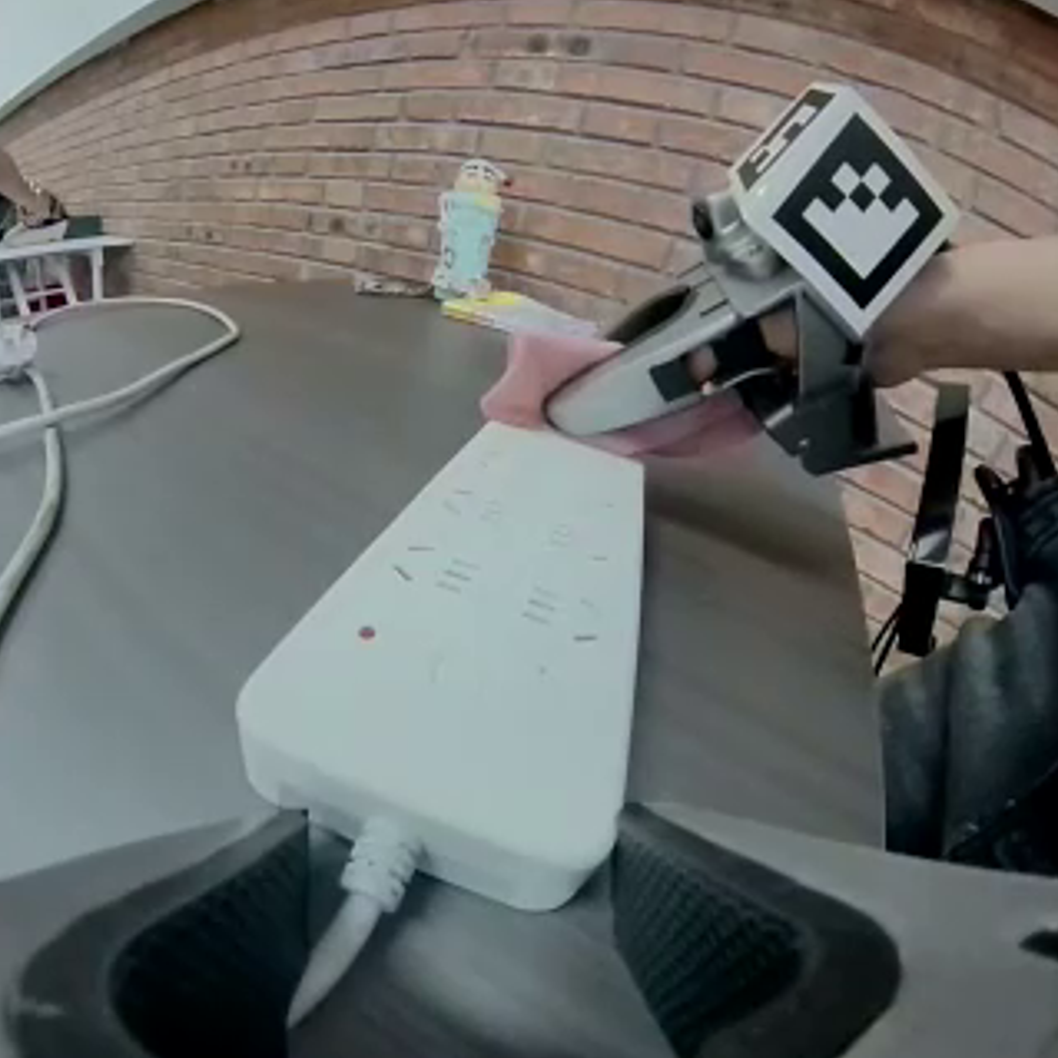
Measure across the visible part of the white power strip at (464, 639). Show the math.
Physical size ≈ 8.1 cm
Endpoints: (337, 584), (632, 712)
Size in the image = √((632 − 337)² + (712 − 584)²) = 322 px
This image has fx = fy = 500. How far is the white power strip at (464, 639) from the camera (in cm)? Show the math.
Distance = focal length × physical size / size in the image = 500 × 8.1 / 322 = 12.6 cm
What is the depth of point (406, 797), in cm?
9.1
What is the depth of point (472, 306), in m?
0.664
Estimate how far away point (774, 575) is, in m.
0.245
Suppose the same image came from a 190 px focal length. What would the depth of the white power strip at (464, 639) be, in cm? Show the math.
Distance = focal length × physical size / size in the image = 190 × 8.1 / 322 = 4.8 cm
